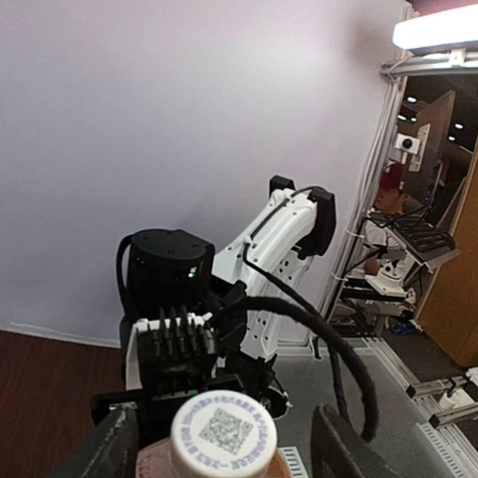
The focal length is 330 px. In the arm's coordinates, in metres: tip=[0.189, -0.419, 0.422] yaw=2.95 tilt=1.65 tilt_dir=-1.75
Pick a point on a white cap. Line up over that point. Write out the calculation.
White cap: pixel (224, 432)
Going straight down, the gripper lands at: (224, 422)
Gap right in the image ≈ -0.002 m
Gap up in the image ≈ -0.012 m
Image right, in the arm's axes = (cos(yaw), sin(yaw)) = (cos(2.95), sin(2.95)) = (-0.982, 0.190)
Image up, in the arm's axes = (-sin(yaw), cos(yaw)) = (-0.190, -0.982)
Move = gap right × image right + gap up × image up = -0.002 × (-0.982, 0.190) + (-0.012) × (-0.190, -0.982) = (0.004, 0.011) m
New position = tip + move = (0.189, -0.419) + (0.004, 0.011) = (0.193, -0.408) m
Distance to move = √(0.004² + 0.011²) = 0.012 m
Lined up before moving (within 0.02 m)? 0.012 < 0.02, so yes
